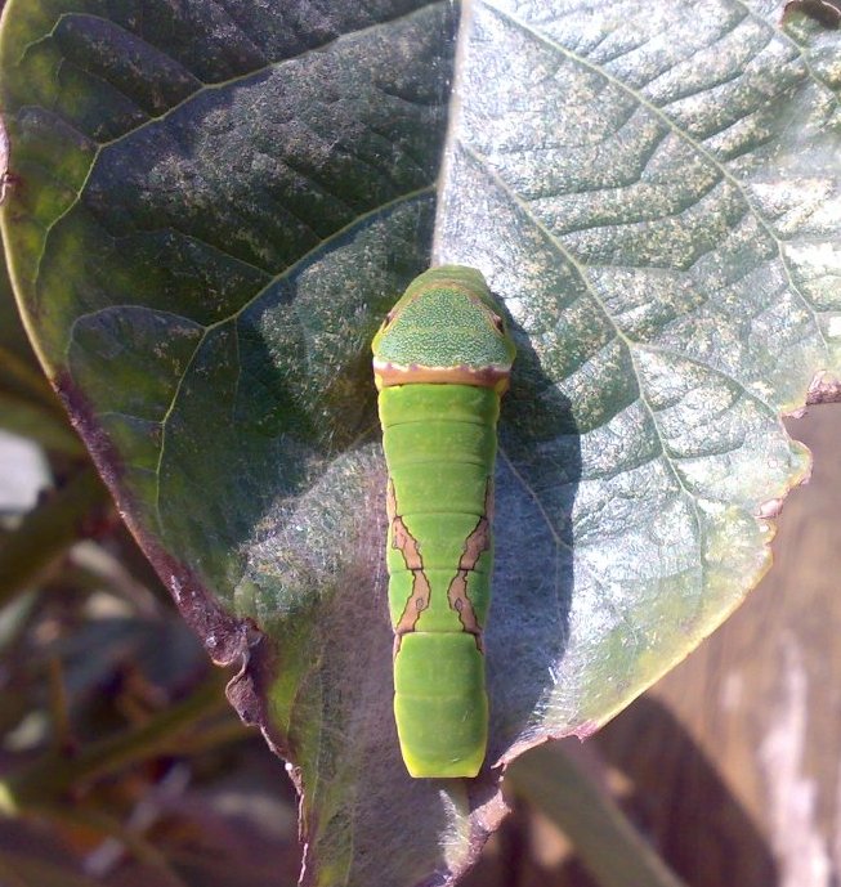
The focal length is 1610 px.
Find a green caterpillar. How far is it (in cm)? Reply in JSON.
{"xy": [442, 509], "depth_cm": 13.3}
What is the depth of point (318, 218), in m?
0.13
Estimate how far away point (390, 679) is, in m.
0.14
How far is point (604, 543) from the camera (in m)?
0.13
